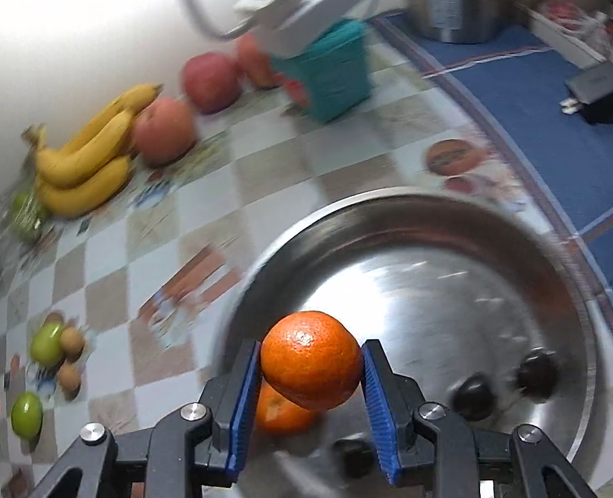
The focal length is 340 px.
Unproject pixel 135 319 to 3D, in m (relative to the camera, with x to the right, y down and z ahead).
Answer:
(-0.155, 0.062, 0.273)

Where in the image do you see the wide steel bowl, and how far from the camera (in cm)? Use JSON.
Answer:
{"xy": [502, 270], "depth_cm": 20.0}

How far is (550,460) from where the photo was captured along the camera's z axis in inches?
1.94

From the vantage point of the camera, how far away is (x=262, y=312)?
0.22 meters

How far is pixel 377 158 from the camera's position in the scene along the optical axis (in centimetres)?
28.0

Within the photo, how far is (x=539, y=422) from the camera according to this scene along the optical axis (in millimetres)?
150

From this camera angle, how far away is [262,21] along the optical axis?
0.21 metres

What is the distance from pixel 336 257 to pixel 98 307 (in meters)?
0.25

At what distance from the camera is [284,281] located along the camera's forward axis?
229 millimetres

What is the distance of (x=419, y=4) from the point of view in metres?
0.33

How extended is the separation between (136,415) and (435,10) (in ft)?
1.74

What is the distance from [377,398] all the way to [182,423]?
0.173 feet

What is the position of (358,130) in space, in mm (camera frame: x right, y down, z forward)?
(49, -112, 302)

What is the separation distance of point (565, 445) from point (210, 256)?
0.29 m

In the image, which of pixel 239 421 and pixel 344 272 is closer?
pixel 239 421

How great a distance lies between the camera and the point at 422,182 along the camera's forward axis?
0.26m

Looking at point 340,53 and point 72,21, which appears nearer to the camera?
point 340,53

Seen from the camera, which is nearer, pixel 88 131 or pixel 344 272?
pixel 344 272

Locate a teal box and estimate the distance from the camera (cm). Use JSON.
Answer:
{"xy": [337, 72], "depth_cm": 27.4}

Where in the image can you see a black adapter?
(598, 91)
